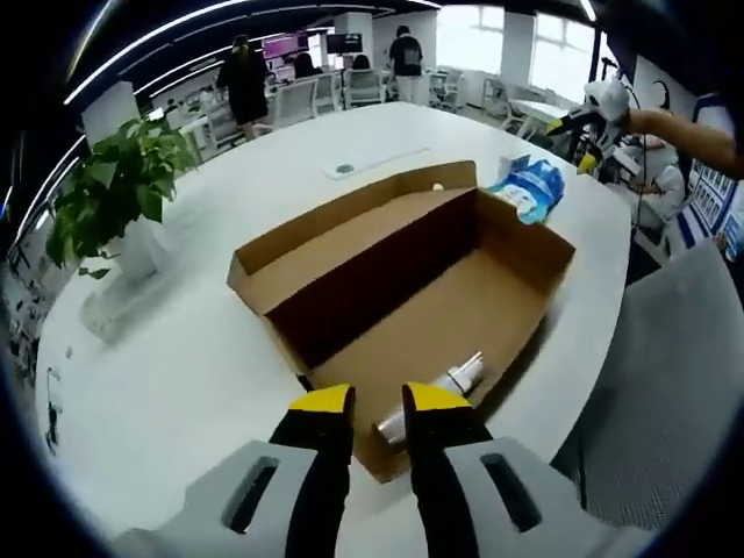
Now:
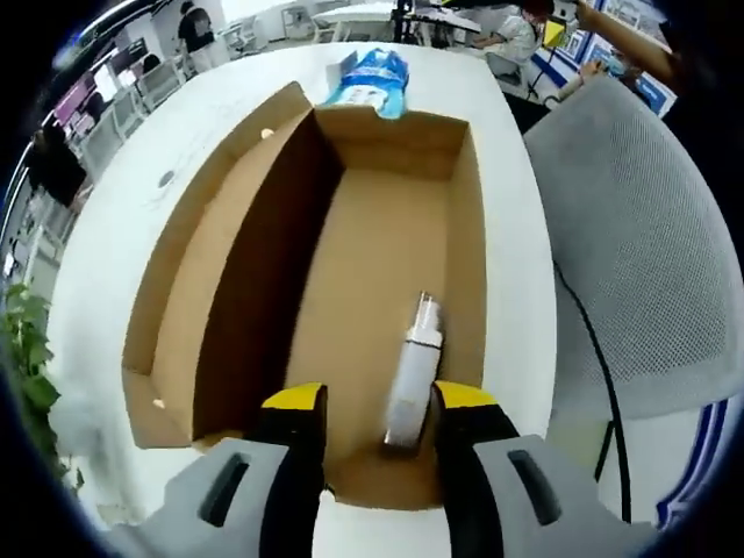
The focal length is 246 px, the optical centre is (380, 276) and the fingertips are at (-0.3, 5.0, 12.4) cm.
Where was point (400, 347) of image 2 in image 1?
[441, 374]
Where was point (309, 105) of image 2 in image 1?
[475, 184]
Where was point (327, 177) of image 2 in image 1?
[462, 243]
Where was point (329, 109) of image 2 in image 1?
[486, 194]
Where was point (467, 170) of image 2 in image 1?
[554, 285]
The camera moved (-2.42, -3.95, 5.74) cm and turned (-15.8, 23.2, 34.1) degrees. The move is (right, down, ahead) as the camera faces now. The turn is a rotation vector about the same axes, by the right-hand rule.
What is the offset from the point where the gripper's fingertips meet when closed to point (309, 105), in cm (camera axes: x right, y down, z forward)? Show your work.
Match in image 1: (475, 184)
Lens distortion: too large to triangulate
Depth ≈ 19.0 cm
Right of the camera ≈ -6.9 cm
Down from the camera ≈ -16.7 cm
From the fingertips = (right, down, depth) - fingertips = (-6.9, -16.7, 19.0) - (-0.3, 5.0, 12.4) = (-6.6, -21.7, 6.6) cm
Between the fingers? no
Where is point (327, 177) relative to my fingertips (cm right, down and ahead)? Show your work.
Match in image 1: (462, 243)
Lens distortion: too large to triangulate
Depth ≈ 25.2 cm
Right of the camera ≈ -5.9 cm
Down from the camera ≈ -10.9 cm
From the fingertips = (right, down, depth) - fingertips = (-5.9, -10.9, 25.2) - (-0.3, 5.0, 12.4) = (-5.6, -15.9, 12.8) cm
Between the fingers? no
